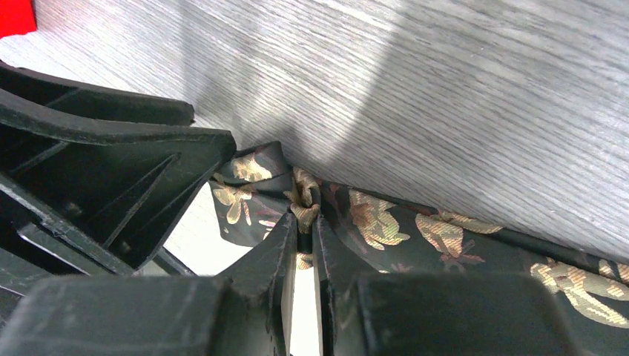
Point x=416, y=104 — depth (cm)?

12.3 centimetres

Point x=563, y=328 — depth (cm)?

3.1 centimetres

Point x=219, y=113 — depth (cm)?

18.3 centimetres

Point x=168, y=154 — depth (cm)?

14.1 centimetres

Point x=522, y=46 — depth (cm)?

9.7 centimetres

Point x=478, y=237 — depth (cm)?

12.5 centimetres

